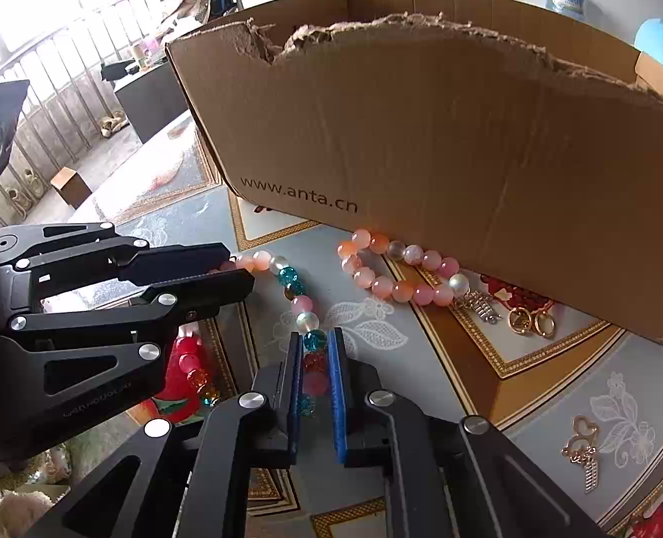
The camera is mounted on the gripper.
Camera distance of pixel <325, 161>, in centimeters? 14 cm.
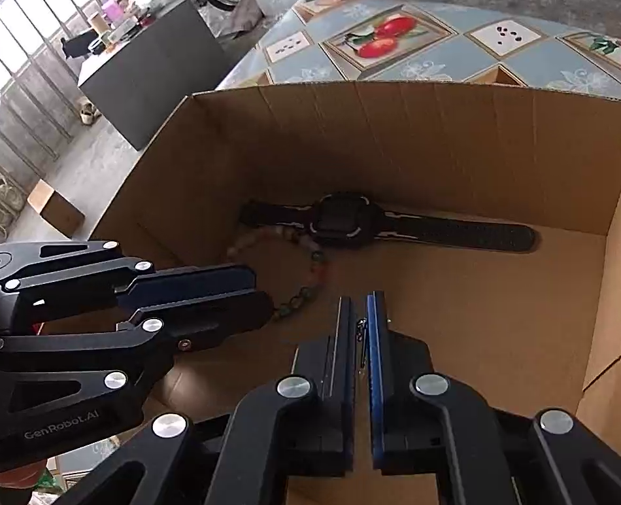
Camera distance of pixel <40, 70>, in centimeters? 192 cm.
